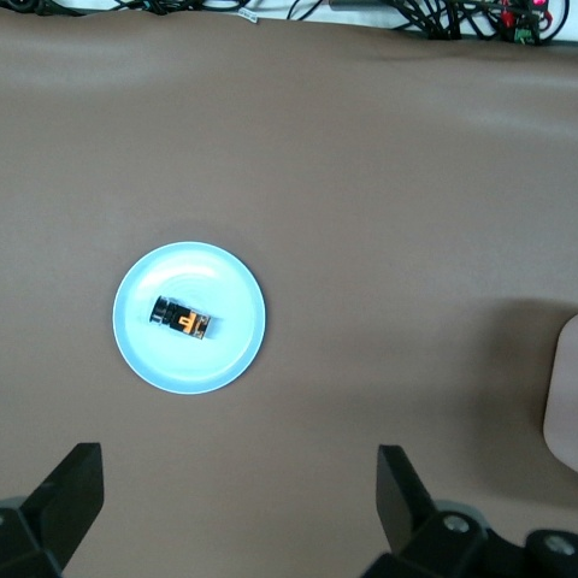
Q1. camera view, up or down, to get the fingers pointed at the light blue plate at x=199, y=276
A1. up

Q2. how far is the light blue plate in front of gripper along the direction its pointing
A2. around 0.42 metres

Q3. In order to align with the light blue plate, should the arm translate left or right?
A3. left

